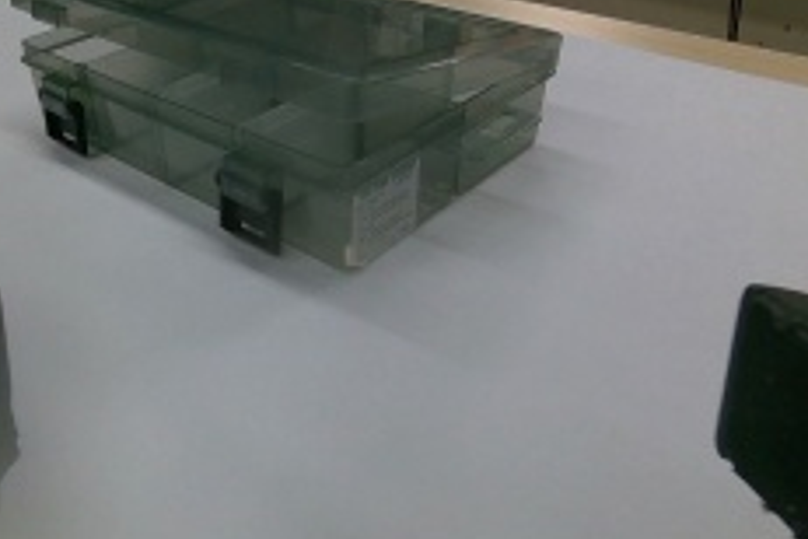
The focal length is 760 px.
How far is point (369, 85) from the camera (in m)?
0.23
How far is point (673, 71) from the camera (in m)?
0.38
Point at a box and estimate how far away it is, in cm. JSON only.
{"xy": [166, 50], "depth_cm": 28.7}
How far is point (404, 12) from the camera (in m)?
0.35
